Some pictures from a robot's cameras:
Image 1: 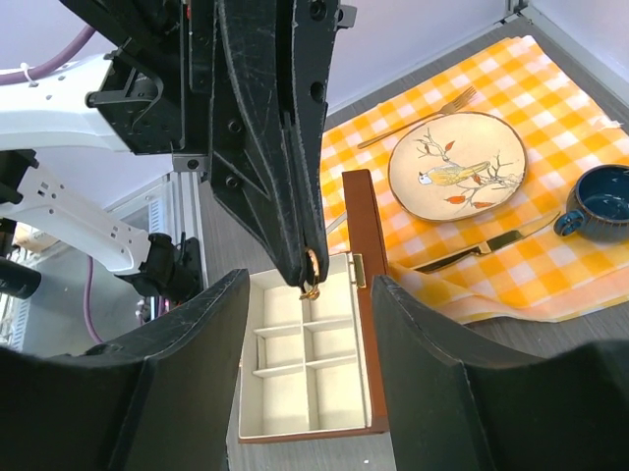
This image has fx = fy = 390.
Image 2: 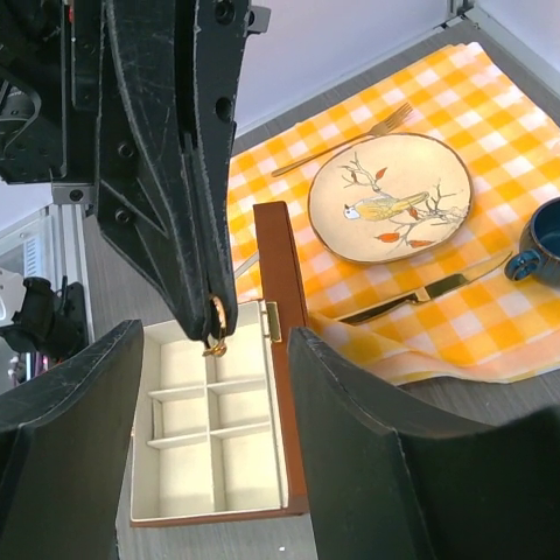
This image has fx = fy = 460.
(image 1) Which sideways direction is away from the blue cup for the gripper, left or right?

Left.

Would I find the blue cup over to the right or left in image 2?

Right.

